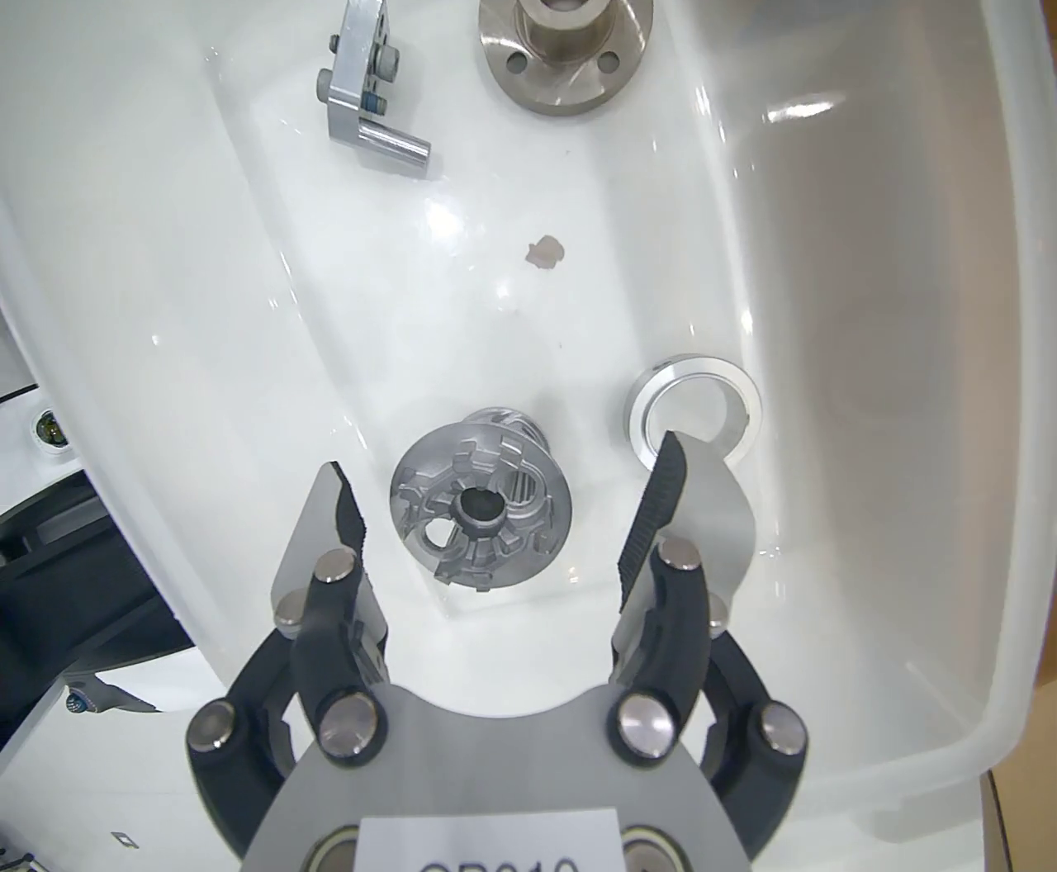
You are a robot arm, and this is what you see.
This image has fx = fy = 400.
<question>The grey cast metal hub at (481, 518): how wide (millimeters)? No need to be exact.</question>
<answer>approx. 58 mm</answer>
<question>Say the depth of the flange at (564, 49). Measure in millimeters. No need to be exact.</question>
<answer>approx. 119 mm</answer>
